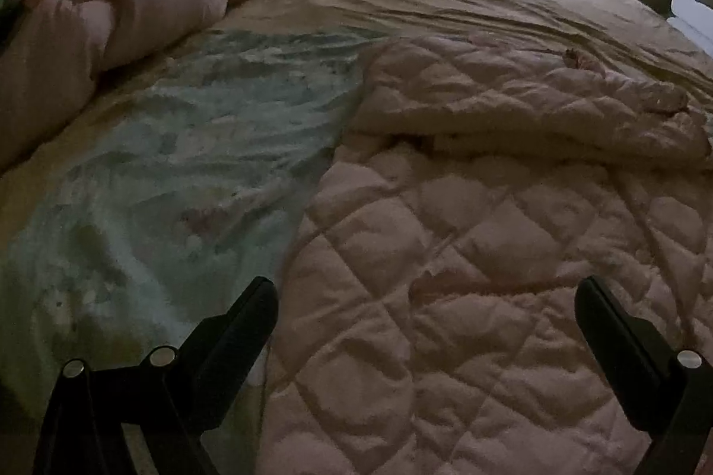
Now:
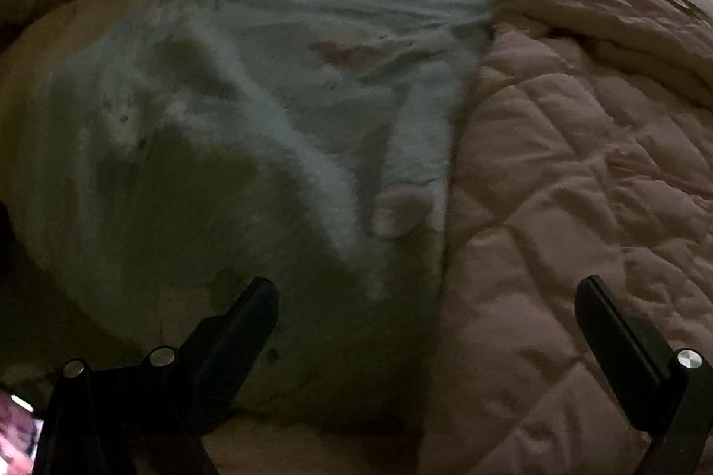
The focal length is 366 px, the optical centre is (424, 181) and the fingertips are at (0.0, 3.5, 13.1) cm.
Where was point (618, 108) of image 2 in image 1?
[439, 219]
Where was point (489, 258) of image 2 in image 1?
[281, 407]
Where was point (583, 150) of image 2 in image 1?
[383, 288]
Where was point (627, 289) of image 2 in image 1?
[415, 414]
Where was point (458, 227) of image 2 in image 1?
[269, 381]
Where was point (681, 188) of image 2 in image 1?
[501, 293]
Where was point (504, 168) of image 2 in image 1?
[296, 330]
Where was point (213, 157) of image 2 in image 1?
[116, 339]
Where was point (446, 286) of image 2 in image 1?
[262, 426]
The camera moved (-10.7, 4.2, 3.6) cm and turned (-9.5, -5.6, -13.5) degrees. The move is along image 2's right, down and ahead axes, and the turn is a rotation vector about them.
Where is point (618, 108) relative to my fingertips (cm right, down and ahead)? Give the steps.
In image 1: (439, 219)
Lens distortion: too large to triangulate
Depth by eye: about 24.3 cm
Right of the camera: about 14.5 cm
Down from the camera: about -5.5 cm
Offset = (right, down, depth) - fingertips = (14.5, -5.5, 24.3) - (0.0, 3.5, 13.1) = (14.5, -9.0, 11.2) cm
If I closed now, would that point be between the fingertips? no
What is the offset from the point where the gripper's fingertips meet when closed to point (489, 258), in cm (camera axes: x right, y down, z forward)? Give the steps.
In image 1: (281, 407)
Lens distortion: too large to triangulate
Depth by eye: about 14.2 cm
Right of the camera = (x - centre x) * depth / focal length = (489 - 424) * 14.2 / 366 = 2.5 cm
Down from the camera = (y - centre y) * depth / focal length = (258 - 181) * 14.2 / 366 = 3.0 cm
Offset = (right, down, depth) - fingertips = (2.5, 3.0, 14.2) - (0.0, 3.5, 13.1) = (2.5, -0.5, 1.1) cm
If I closed now, would that point be between the fingertips? maybe
